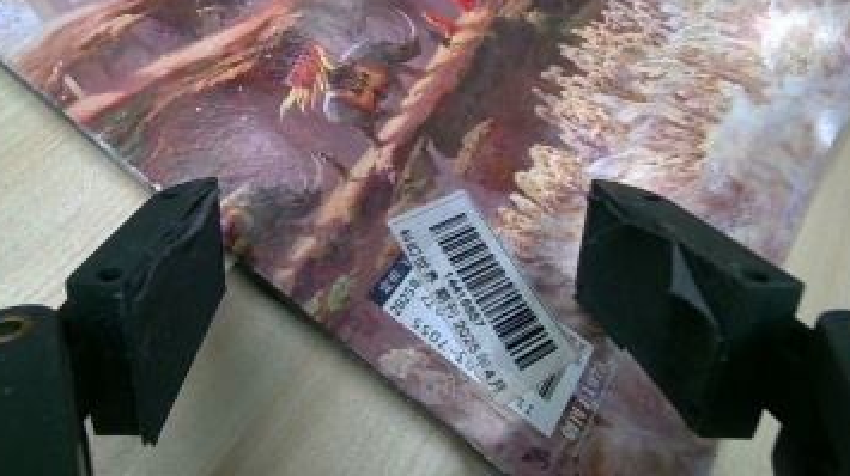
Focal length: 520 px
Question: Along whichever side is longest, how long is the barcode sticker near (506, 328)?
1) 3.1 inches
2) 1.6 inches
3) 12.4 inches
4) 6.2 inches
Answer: 2

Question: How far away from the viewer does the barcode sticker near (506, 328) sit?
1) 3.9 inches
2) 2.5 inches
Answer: 1

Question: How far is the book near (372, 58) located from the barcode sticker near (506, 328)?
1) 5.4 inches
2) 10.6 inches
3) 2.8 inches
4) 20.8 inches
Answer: 3

